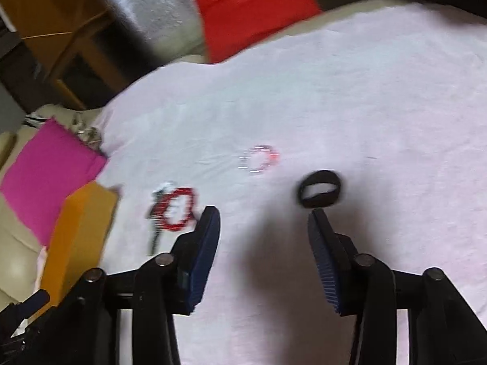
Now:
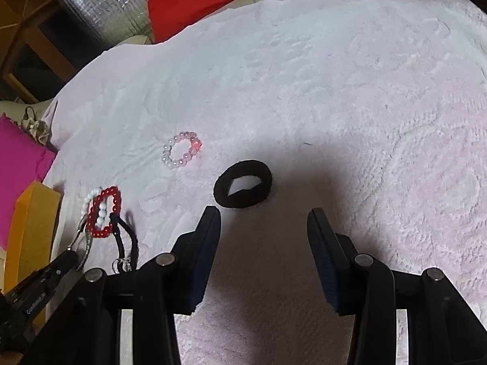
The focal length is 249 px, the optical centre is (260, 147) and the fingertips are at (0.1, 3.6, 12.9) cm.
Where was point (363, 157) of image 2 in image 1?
[417, 168]
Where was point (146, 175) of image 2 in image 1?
[224, 181]
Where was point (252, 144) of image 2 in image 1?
[324, 157]
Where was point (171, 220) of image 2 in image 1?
[249, 220]
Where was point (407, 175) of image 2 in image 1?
[449, 181]
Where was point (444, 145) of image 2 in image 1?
[478, 158]
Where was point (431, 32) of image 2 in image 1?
[468, 65]
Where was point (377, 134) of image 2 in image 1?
[427, 150]
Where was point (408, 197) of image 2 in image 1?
[450, 198]
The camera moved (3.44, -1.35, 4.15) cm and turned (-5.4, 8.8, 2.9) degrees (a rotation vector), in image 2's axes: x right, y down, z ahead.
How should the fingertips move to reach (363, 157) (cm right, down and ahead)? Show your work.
Same point in image 1: (417, 168)
Lens distortion: too large to triangulate
Estimated depth ≈ 16.4 cm
Right of the camera ≈ 7.3 cm
Down from the camera ≈ 0.7 cm
From the fingertips = (right, down, depth) - fingertips = (7.3, 0.7, 16.4) - (0.1, 3.6, 12.9) = (7.2, -2.9, 3.5) cm
Between the fingers? no
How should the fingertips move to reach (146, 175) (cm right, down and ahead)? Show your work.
Same point in image 1: (224, 181)
Lens distortion: too large to triangulate
Estimated depth ≈ 25.2 cm
Right of the camera ≈ -12.6 cm
Down from the camera ≈ 3.1 cm
From the fingertips = (right, down, depth) - fingertips = (-12.6, 3.1, 25.2) - (0.1, 3.6, 12.9) = (-12.7, -0.5, 12.3) cm
Between the fingers? no
